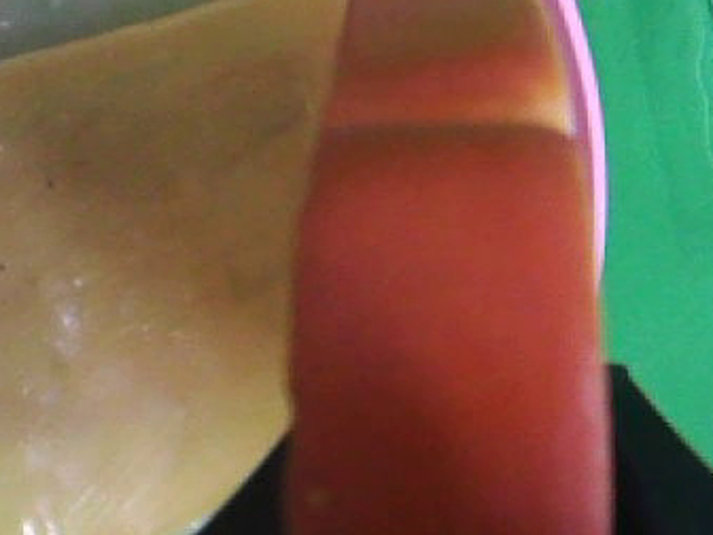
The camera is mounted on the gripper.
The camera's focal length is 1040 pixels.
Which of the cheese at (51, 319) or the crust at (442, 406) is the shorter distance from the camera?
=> The crust
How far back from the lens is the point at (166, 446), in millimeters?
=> About 165 mm
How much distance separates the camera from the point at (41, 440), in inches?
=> About 6.3 in
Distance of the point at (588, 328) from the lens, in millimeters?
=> About 64 mm
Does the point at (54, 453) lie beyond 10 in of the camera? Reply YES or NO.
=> NO
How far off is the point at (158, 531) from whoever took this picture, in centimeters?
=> About 17.2 cm
